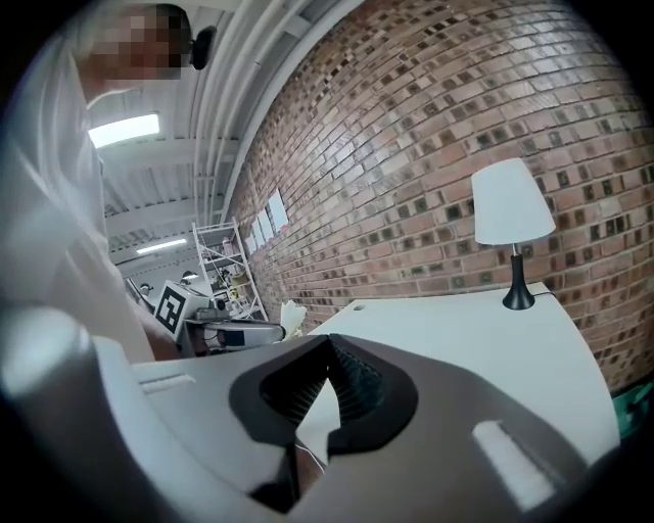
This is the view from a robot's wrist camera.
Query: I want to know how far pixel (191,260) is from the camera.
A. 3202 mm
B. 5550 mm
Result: A. 3202 mm
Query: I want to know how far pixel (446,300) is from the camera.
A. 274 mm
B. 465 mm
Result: B. 465 mm
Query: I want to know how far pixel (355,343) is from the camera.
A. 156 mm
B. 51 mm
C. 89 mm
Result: C. 89 mm
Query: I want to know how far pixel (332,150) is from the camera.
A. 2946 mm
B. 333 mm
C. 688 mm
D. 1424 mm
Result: C. 688 mm
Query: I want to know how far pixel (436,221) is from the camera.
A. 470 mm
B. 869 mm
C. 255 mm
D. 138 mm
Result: A. 470 mm
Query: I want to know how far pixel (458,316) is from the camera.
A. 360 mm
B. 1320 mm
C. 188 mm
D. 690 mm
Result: A. 360 mm
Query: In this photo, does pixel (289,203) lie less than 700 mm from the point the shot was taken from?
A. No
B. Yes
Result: A. No
